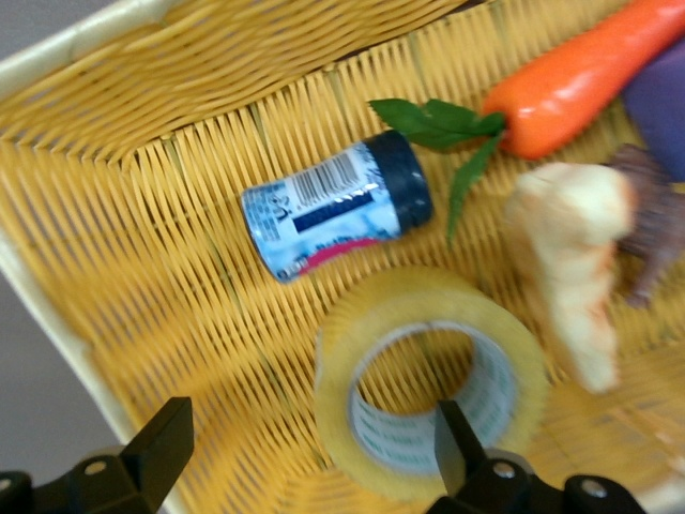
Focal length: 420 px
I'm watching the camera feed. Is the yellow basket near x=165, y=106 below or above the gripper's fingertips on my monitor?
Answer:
In the 2D image, the yellow basket near x=165, y=106 is above the gripper's fingertips.
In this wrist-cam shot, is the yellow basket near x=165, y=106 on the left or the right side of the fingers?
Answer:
Left, judging by the image.
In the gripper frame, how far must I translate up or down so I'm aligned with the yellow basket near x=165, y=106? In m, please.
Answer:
Move 0.125 m up.
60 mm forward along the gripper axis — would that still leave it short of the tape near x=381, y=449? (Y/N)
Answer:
N
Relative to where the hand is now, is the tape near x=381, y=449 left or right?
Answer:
Confirmed: right.
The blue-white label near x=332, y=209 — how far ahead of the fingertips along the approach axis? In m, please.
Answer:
Something like 0.020 m.
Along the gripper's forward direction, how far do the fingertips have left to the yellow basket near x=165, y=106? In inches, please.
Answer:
Roughly 1.4 in ahead of the tips.
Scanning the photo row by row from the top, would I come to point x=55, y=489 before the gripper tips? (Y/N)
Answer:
N.
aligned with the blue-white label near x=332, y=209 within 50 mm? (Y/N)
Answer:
N
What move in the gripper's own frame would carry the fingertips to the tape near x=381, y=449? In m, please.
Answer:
Go 0.030 m right, 0.043 m down and 0.043 m forward.
